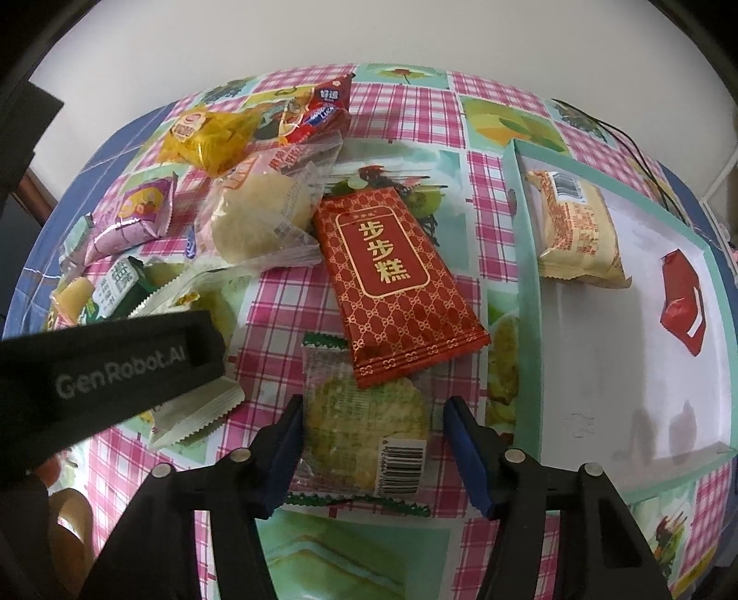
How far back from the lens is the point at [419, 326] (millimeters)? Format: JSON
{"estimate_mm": 118}
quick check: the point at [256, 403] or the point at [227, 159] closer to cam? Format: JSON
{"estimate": "point at [256, 403]"}
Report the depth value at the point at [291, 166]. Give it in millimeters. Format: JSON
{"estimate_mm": 124}
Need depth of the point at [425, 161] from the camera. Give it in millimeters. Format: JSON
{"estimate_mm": 186}
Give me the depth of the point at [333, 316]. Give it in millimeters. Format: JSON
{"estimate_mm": 144}
